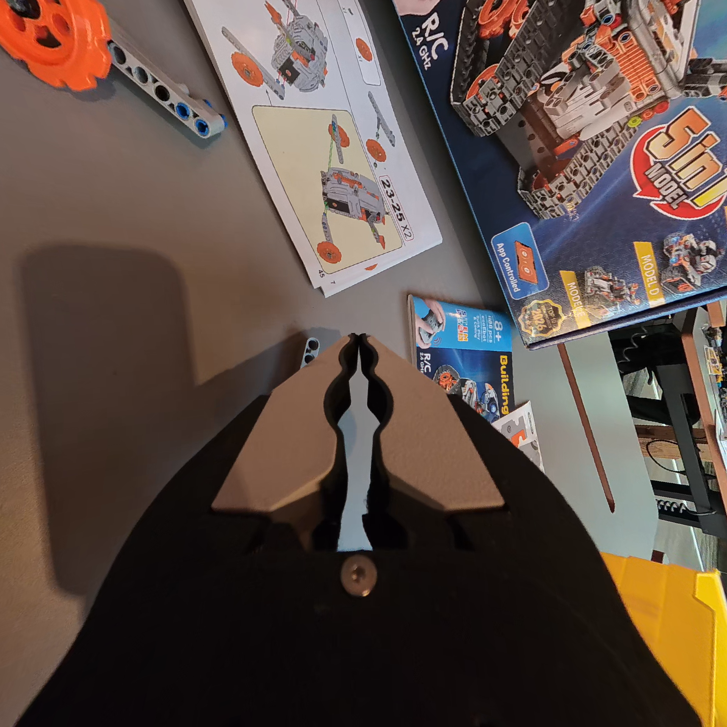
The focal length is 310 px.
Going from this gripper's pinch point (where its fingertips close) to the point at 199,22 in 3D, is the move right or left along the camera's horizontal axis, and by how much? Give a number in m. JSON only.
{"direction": "left", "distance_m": 0.072}

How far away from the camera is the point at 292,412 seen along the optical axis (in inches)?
3.52

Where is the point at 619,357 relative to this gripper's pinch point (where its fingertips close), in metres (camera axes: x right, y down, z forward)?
(1.250, -0.015, 1.336)

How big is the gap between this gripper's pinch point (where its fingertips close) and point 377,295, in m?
0.054

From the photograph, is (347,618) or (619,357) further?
(619,357)

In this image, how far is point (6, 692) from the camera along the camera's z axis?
91mm

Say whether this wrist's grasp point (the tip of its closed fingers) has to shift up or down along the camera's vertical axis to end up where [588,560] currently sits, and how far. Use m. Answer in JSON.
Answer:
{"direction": "down", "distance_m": 0.049}

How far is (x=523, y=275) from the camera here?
236 millimetres

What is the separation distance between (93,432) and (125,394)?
0.052 feet

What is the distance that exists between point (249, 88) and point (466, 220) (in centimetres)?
18.6

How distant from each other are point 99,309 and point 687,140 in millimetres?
311

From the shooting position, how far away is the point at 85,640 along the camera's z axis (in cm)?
4.6

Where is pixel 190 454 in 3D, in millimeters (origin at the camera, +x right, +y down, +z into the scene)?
(-72, 38, 126)

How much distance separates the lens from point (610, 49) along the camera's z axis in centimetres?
17.3

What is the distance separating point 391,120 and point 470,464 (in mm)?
245

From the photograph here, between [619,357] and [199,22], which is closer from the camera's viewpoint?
[199,22]

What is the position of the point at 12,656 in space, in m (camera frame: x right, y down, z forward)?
(-0.107, 0.089, 0.093)

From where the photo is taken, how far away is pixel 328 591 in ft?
0.159

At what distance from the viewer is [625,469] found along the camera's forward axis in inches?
17.38

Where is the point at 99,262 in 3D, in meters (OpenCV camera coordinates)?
(-0.100, -0.038, 0.116)

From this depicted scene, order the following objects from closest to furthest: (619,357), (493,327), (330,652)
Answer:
(330,652) < (493,327) < (619,357)

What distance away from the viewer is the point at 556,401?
33.3cm

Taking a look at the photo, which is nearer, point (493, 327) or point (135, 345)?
point (135, 345)

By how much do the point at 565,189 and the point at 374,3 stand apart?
0.196 meters

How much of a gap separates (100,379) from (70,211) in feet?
0.205

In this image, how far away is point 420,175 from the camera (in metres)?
0.235

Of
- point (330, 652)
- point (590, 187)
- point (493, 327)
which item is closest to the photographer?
point (330, 652)
